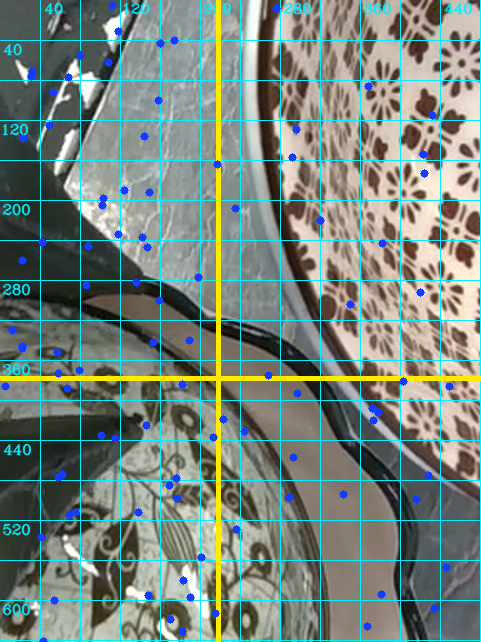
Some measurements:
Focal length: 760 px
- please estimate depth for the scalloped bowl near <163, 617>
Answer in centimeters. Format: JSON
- {"answer_cm": 15.9}
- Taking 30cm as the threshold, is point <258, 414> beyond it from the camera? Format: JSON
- {"answer": false}
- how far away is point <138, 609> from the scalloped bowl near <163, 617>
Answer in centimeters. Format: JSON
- {"answer_cm": 0.6}
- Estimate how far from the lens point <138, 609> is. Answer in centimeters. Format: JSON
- {"answer_cm": 15.9}
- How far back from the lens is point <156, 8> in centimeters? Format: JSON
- {"answer_cm": 19.5}
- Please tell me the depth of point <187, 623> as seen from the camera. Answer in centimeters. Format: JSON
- {"answer_cm": 15.8}
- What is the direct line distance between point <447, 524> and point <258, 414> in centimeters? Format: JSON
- {"answer_cm": 6.6}
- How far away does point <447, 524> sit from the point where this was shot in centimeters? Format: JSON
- {"answer_cm": 18.8}
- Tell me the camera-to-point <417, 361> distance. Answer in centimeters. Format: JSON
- {"answer_cm": 9.9}
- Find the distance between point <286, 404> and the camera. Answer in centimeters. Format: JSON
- {"answer_cm": 15.3}
